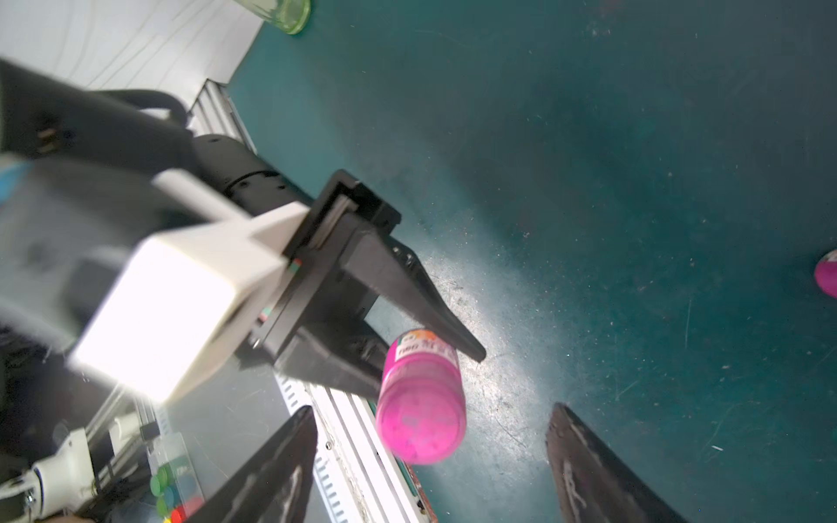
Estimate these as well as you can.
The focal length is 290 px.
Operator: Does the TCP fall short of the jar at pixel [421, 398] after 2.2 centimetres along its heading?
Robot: no
